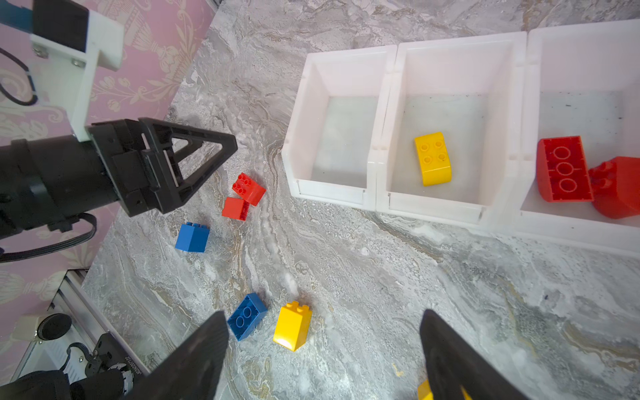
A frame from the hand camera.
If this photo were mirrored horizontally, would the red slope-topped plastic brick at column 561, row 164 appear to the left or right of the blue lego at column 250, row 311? left
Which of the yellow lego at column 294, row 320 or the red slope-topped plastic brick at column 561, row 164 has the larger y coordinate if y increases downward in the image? the yellow lego
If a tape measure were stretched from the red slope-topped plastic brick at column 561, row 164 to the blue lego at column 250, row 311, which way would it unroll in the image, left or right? left
